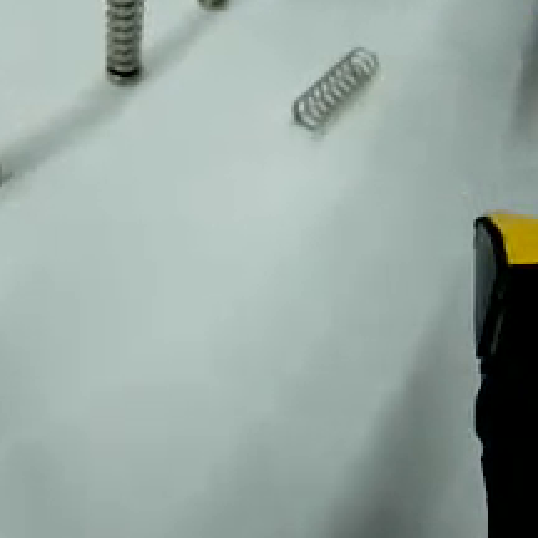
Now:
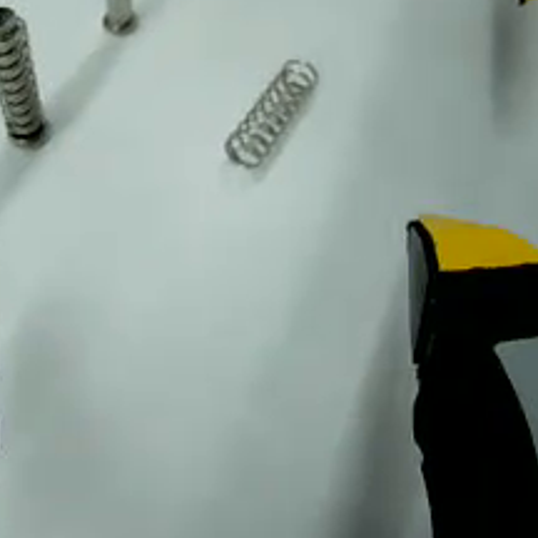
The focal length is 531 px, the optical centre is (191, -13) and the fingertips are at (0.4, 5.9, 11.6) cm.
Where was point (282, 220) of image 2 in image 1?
[335, 176]
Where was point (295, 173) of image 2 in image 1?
[351, 142]
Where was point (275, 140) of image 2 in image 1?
[336, 107]
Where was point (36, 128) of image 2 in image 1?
[132, 68]
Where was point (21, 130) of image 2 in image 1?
[119, 67]
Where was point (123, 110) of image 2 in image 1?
[206, 72]
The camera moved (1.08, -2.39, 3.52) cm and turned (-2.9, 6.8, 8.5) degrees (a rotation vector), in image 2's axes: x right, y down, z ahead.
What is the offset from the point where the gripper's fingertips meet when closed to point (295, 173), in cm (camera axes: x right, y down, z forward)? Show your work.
In image 1: (351, 142)
Lens distortion: significant, but it mostly cancels in the depth
Corrected for the turn = (351, 142) rotated by (2.9, -6.8, -8.5) degrees = (301, 90)
Shift in y = 90 - 173 = -83 px
Pixels from centre = 90 - (-13) = 103 px
Depth = (focal length * move down - pixels from centre * move ahead) / shift = (531 * (-2.39) - 103 * 3.52) / (-83) = (-1269.09 - 362.56) / (-83) = -1631.65 / (-83) = 19.7 cm
Right of the camera ≈ 4.1 cm
Down from the camera ≈ 7.3 cm
From the fingertips = (right, down, depth) - fingertips = (4.1, 7.3, 19.7) - (0.4, 5.9, 11.6) = (3.7, 1.4, 8.1) cm
Would closing now pinch that exact spot? no
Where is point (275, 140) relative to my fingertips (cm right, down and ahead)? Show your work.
In image 1: (336, 107)
Lens distortion: small
Corrected for the turn = (336, 107) rotated by (2.9, -6.8, -8.5) degrees = (283, 59)
Shift in y = 59 - 140 = -81 px
Pixels from centre = 59 - (-13) = 72 px
Depth = (focal length * move down - pixels from centre * move ahead) / shift = (531 * (-2.39) - 72 * 3.52) / (-81) = (-1269.09 - 253.44) / (-81) = -1522.53 / (-81) = 18.8 cm
Right of the camera ≈ 3.1 cm
Down from the camera ≈ 5.6 cm
From the fingertips = (right, down, depth) - fingertips = (3.1, 5.6, 18.8) - (0.4, 5.9, 11.6) = (2.7, -0.3, 7.2) cm
Would closing now pinch that exact spot? no
